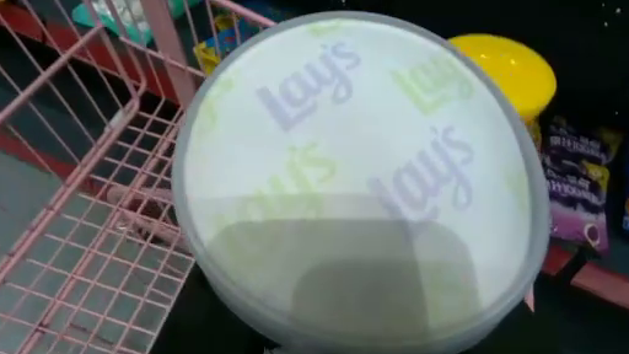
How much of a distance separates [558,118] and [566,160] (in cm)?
9.3

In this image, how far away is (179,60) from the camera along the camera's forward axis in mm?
430

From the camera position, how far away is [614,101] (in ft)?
2.217

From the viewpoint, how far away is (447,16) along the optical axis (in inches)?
26.31

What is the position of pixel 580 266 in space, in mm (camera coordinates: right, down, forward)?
(358, 121, 549)

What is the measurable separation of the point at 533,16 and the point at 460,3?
11.0cm

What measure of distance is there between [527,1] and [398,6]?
0.191 meters

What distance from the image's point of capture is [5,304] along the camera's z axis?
0.827 metres

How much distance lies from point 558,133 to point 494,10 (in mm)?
221

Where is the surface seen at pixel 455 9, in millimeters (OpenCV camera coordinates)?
(224, -267, 656)

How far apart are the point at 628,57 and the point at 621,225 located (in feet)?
0.838

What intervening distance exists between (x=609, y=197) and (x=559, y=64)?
0.222 metres

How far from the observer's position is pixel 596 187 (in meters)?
0.602

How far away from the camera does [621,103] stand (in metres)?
0.676

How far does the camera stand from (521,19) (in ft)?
2.076

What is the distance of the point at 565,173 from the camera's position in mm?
609

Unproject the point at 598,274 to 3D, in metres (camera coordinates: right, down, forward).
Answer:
(0.380, 0.131, 0.545)

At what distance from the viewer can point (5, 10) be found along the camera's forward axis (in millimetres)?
633
